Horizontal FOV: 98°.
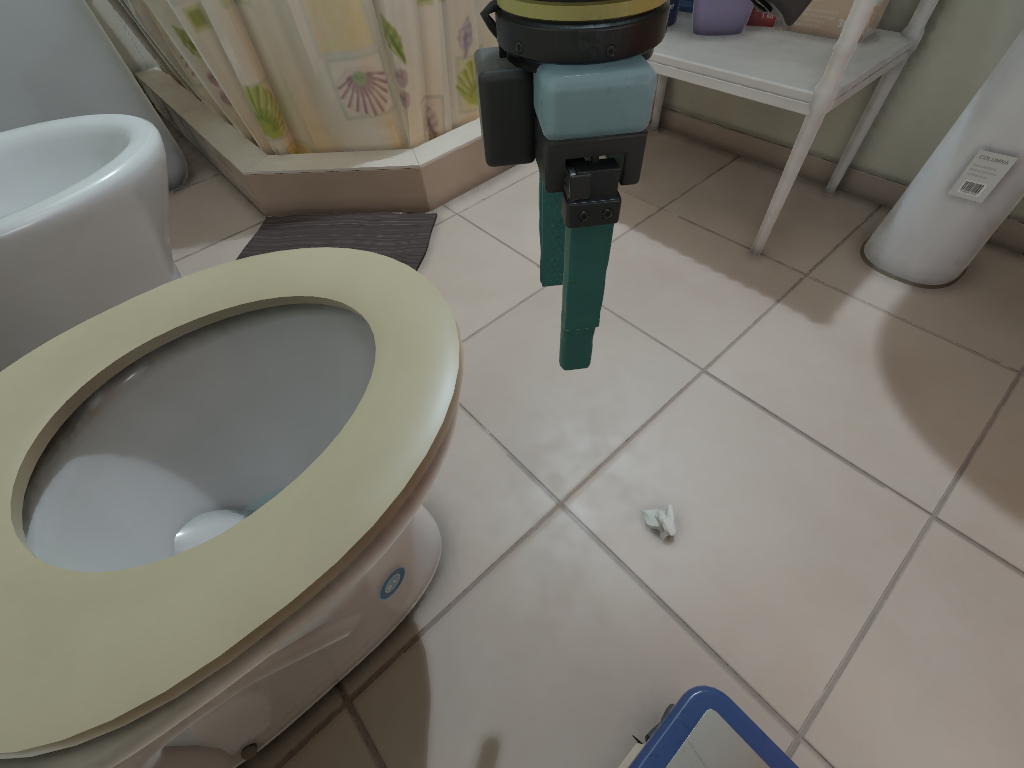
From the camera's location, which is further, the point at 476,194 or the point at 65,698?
the point at 476,194

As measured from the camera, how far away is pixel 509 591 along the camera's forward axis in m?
0.609

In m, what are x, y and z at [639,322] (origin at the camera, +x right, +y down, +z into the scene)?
(0.255, -0.123, 0.894)

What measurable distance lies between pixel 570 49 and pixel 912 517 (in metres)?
0.787

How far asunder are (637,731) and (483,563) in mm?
263

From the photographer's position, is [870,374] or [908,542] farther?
[870,374]

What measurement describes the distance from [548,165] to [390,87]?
1102 mm

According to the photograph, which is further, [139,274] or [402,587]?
[139,274]

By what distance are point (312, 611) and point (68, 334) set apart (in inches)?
12.89

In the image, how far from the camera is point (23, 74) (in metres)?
1.033

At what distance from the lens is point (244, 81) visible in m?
1.022

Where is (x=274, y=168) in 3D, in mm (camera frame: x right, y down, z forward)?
(-599, -543, 1128)

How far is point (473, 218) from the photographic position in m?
1.156

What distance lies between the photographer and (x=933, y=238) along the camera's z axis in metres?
0.841

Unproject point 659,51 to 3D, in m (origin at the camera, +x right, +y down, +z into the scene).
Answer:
(0.298, -0.673, 0.905)

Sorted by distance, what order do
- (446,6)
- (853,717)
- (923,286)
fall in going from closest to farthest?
(853,717) → (923,286) → (446,6)

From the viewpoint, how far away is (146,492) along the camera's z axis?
0.413m

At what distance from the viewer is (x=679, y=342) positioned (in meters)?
0.856

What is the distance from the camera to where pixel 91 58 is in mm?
1091

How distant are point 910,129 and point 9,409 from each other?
1.493 meters

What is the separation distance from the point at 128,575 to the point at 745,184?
1381 mm

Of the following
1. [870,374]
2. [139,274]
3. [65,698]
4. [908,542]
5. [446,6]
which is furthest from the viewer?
[446,6]

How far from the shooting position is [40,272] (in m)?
0.584
